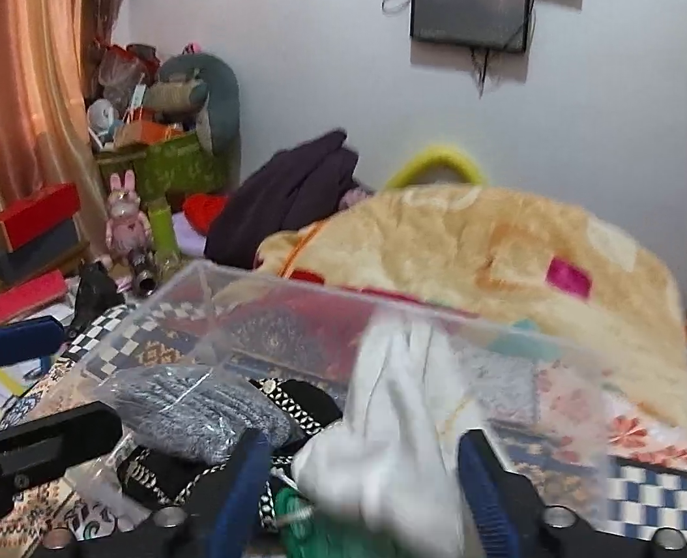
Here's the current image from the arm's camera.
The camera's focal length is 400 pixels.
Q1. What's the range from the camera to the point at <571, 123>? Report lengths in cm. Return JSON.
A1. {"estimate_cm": 117}

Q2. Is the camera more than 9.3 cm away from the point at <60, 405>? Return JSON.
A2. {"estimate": true}

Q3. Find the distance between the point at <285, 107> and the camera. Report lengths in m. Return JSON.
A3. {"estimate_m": 1.59}

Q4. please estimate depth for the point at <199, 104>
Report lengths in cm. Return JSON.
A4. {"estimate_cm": 153}

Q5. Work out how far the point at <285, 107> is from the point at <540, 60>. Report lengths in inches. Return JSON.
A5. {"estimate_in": 40}

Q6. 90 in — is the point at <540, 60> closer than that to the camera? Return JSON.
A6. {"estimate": true}

